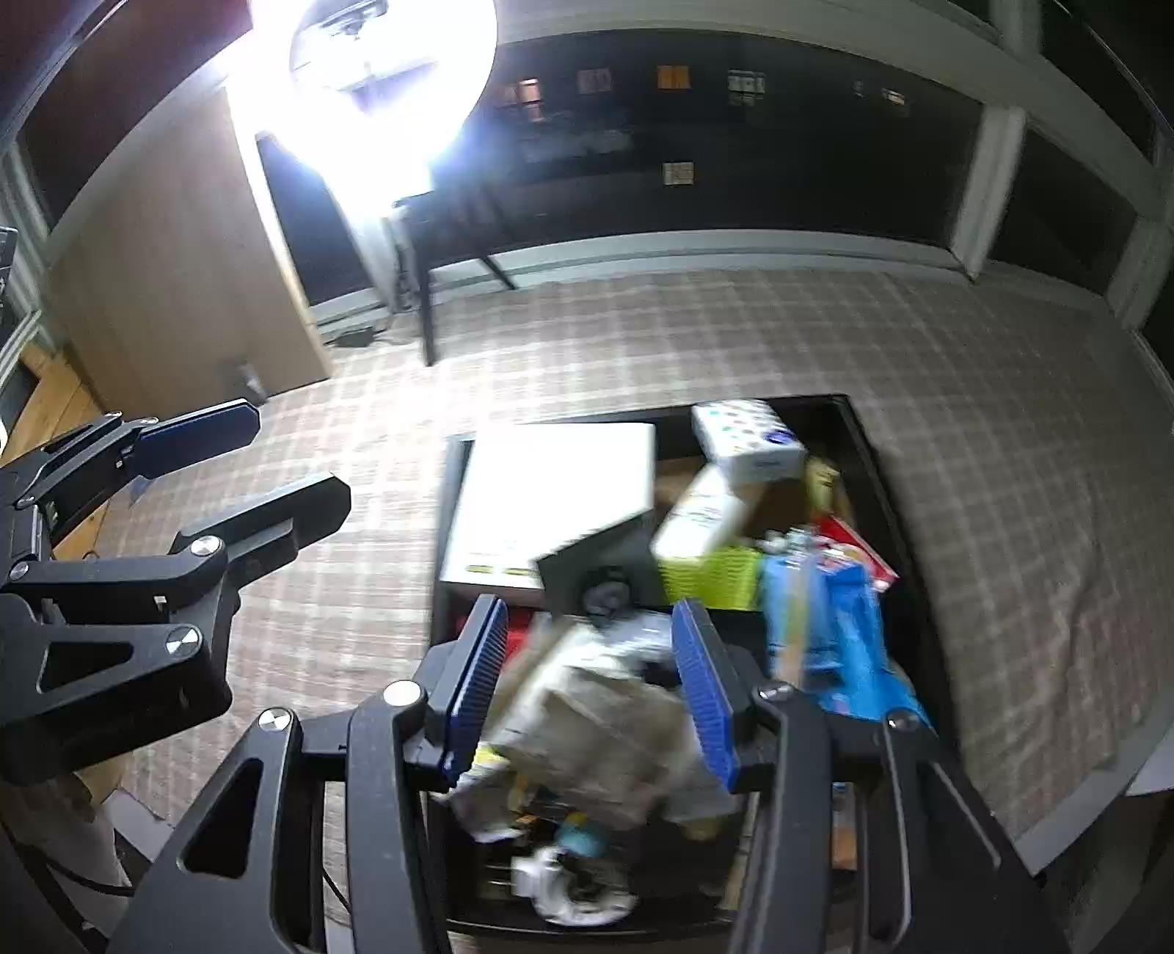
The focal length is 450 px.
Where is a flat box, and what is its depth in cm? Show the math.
Pixel: (558, 483)
Edges: (457, 505), (651, 505)
Size in pixels = 651 - 457 = 194 px
Actual size: about 12.3 cm
Depth = focal length * actual size / size in pixels = 450 * 12.3 / 194 = 28.5 cm
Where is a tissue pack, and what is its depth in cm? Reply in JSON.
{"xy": [748, 440], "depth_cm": 26.5}
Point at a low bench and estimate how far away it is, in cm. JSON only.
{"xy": [860, 444], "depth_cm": 28.8}
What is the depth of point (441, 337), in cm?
48.2
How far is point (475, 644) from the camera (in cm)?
9.2
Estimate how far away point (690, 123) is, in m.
0.392
